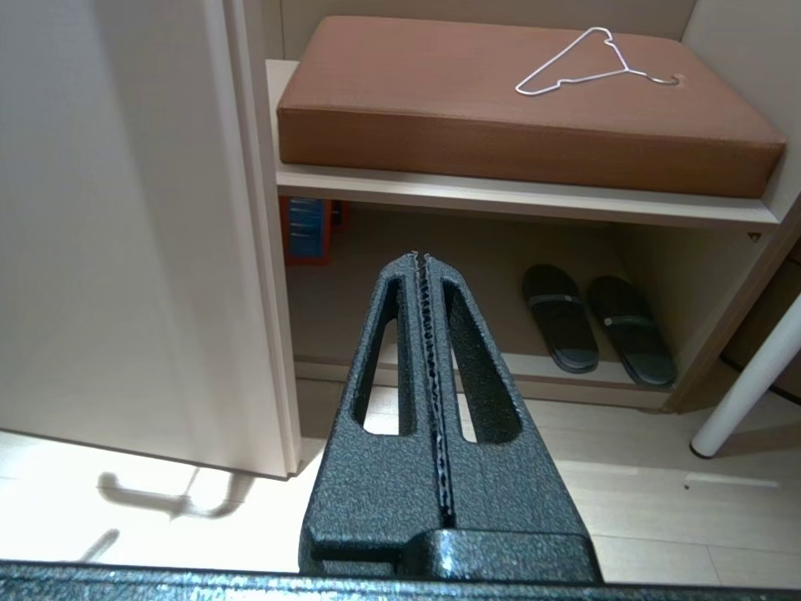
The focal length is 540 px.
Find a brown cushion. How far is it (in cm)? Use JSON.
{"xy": [402, 103], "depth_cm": 73.7}
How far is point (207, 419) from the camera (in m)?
0.808
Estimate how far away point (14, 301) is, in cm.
69.8
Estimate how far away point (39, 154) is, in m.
0.538
